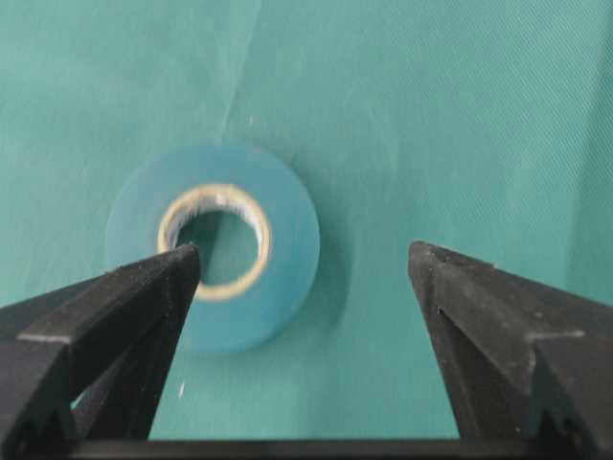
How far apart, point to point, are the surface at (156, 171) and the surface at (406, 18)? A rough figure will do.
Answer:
12 centimeters.
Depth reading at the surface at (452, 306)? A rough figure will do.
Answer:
12 centimeters.
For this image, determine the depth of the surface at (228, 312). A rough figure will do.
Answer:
20 centimeters.
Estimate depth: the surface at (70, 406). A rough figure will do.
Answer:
9 centimeters.
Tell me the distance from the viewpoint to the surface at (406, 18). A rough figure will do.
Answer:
25 centimeters.
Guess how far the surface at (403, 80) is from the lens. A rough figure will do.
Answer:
25 centimeters.
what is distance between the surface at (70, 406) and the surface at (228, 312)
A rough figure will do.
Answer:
11 centimeters.
